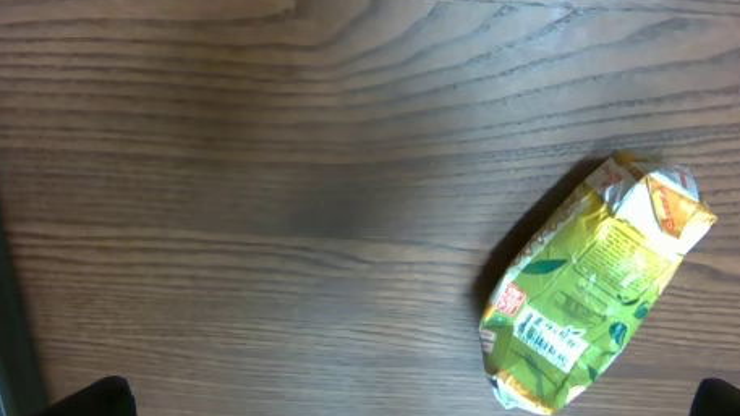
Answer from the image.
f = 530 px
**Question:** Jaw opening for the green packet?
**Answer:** About 64 millimetres

